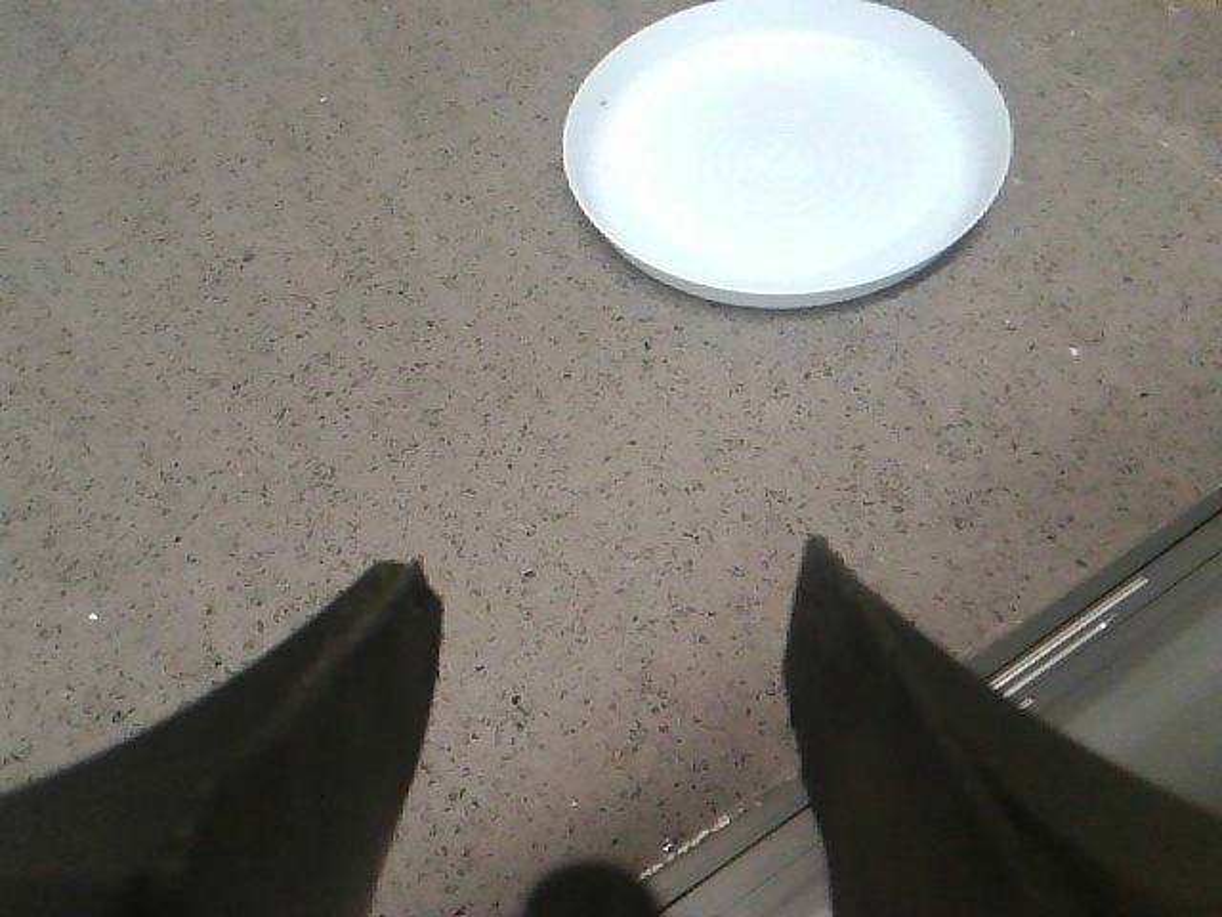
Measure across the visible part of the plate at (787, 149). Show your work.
Physical size ≈ 18.1 cm
Opposite edges: (564, 154), (1011, 154)
Apparent size = 1011 − 564 = 447 px
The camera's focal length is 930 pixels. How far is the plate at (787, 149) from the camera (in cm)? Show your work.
Depth = focal length × physical size / apparent size = 930 × 18.1 / 447 = 37.7 cm
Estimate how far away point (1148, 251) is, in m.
0.363
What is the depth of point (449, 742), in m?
0.286
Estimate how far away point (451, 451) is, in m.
0.344
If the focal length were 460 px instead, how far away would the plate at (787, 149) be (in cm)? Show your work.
Depth = focal length × physical size / apparent size = 460 × 18.1 / 447 = 18.6 cm
